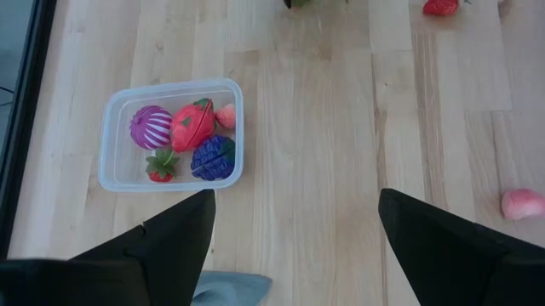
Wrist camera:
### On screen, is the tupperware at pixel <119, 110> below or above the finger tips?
above

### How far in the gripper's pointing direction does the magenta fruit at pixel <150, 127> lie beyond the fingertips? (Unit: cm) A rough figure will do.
22 centimetres

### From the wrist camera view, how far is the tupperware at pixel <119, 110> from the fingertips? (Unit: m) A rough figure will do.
0.31 metres

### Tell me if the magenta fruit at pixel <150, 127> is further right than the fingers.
nope

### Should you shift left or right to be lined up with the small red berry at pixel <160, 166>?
left

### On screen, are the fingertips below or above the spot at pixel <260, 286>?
above

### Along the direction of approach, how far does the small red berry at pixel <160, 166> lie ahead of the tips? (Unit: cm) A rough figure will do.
20 centimetres

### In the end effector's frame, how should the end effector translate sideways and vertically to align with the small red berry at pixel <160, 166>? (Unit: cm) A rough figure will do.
left 15 centimetres, down 7 centimetres

